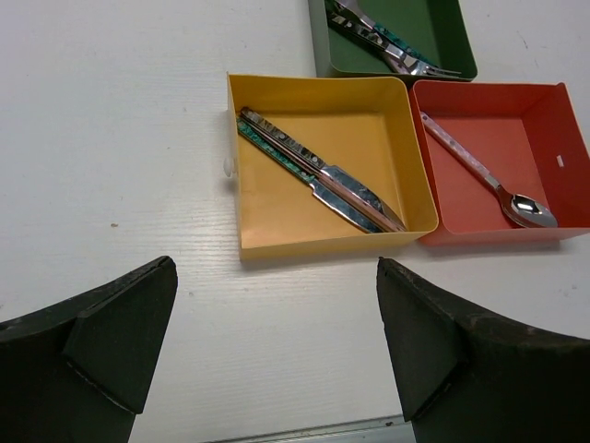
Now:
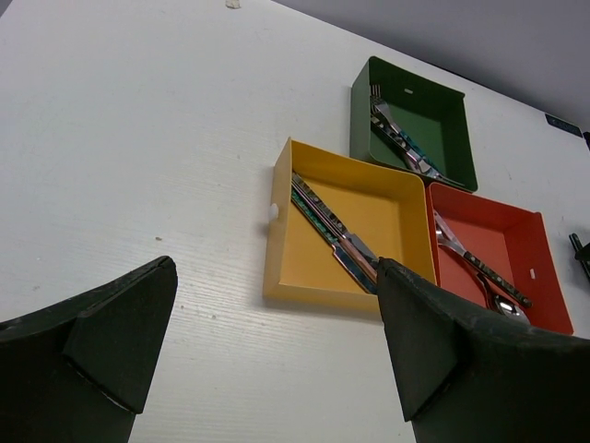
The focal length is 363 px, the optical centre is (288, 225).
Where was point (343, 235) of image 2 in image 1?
[321, 170]
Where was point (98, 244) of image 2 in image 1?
[52, 246]
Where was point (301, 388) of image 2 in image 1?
[300, 346]
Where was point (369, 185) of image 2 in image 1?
[343, 102]
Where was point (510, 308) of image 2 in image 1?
[530, 208]
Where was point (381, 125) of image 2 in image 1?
[348, 25]
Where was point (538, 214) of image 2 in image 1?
[562, 86]
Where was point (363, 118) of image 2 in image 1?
[321, 22]
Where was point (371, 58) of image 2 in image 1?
out of view
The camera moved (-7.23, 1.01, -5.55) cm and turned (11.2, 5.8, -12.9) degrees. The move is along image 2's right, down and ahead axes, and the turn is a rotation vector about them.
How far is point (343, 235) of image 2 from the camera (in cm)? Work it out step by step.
In image 1: (321, 170)
Lens distortion: small
With the camera's turn undone = (321, 170) rotated by (-11.2, -5.8, 12.9) degrees = (288, 245)
Shift in x = 288 − 343 = -55 px
Pixels from centre = 288 − 288 = 0 px
Depth = (focal length × move right − pixels from centre × move ahead) ÷ shift = (363 × (-7.23) − 0 × (-5.55)) ÷ (-55) = (-2624.49 − 0) ÷ (-55) = -2624.49 ÷ (-55) = 47.7 cm
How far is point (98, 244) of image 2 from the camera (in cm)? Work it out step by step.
In image 1: (52, 246)
Lens distortion: small
With the camera's turn undone = (52, 246) rotated by (-11.2, -5.8, 12.9) degrees = (-16, 259)
Shift in x = -16 − 98 = -114 px
Pixels from centre = -16 − 288 = -304 px
Depth = (focal length × move right − pixels from centre × move ahead) ÷ shift = (363 × (-7.23) − (-304) × (-5.55)) ÷ (-114) = (-2624.49 − 1687.2) ÷ (-114) = -4311.69 ÷ (-114) = 37.8 cm
